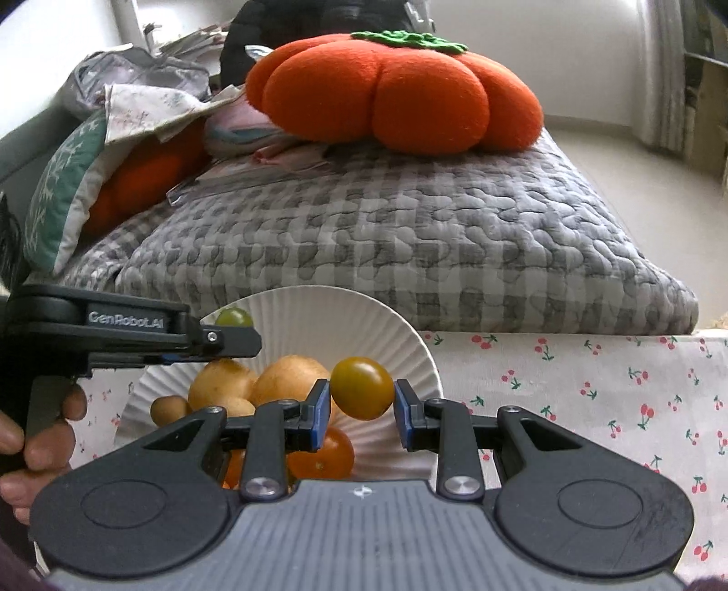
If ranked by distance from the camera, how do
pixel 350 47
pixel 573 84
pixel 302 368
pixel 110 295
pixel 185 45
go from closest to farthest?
pixel 110 295 < pixel 302 368 < pixel 350 47 < pixel 185 45 < pixel 573 84

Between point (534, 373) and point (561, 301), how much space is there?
55mm

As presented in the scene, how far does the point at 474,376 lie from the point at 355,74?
26.9 centimetres

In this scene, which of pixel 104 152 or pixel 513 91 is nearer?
pixel 513 91

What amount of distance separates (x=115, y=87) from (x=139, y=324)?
0.574m

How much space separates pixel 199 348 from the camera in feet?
0.492

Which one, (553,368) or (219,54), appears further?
(219,54)

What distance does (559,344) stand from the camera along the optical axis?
0.659ft

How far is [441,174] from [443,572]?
29.6cm

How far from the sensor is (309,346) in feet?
0.742

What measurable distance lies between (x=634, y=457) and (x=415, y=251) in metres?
0.204

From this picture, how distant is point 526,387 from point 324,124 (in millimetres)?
278

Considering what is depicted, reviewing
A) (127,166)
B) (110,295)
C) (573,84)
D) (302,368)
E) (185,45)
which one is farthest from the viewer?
(573,84)

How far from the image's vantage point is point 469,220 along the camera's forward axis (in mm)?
229

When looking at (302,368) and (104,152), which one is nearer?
(302,368)

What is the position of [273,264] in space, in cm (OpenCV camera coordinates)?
(-7.0, -3.6, 26.6)

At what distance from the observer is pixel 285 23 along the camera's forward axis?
747mm

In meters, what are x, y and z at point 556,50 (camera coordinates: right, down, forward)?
(1.120, -1.485, 1.262)

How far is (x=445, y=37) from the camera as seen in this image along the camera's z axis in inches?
57.27

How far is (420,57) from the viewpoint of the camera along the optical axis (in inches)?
9.82

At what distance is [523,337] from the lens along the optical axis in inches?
8.37

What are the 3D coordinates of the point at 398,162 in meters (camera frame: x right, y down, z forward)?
(0.038, -0.148, 0.320)

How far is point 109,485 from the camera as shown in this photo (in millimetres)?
46
